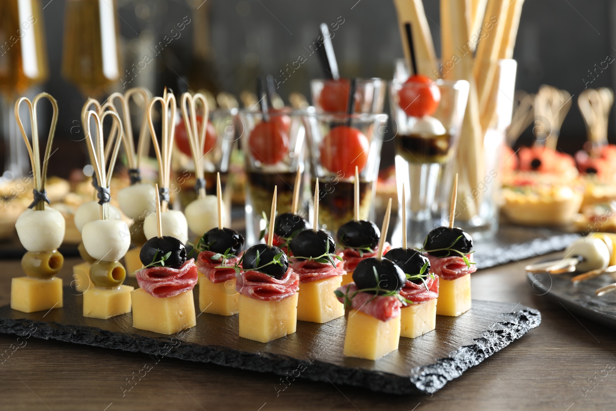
The overall length of the yellow cheese cube seen at (163, 312) works out to 2.4 cm.
The range from the camera to the salami slice seen at (372, 303) is 32.8 cm.
The wooden skewer seen at (404, 218) sits 34.8 cm from the camera.
